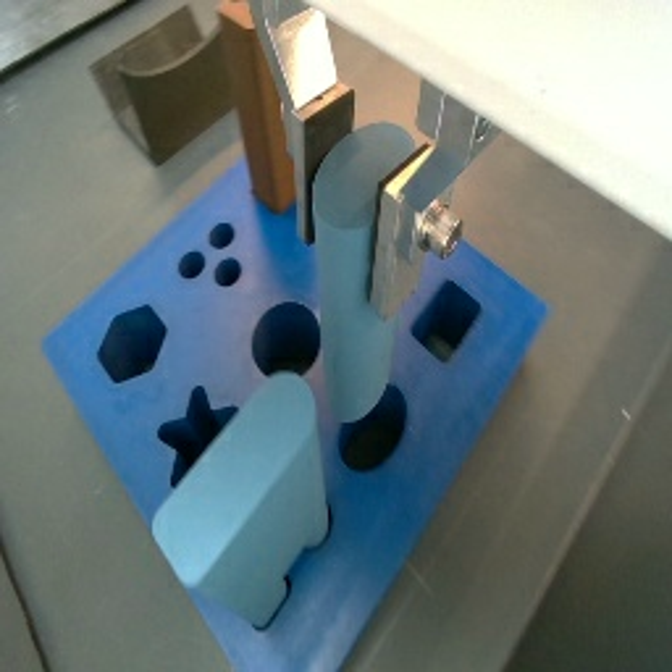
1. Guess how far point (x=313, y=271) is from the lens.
I'd say 274 mm.
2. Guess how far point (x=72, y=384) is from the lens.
I'd say 247 mm.
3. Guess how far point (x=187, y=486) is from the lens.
I'd say 115 mm.
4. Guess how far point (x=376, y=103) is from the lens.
I'd say 422 mm.
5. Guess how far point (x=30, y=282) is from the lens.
I'd say 345 mm.
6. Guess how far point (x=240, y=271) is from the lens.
I'd say 286 mm.
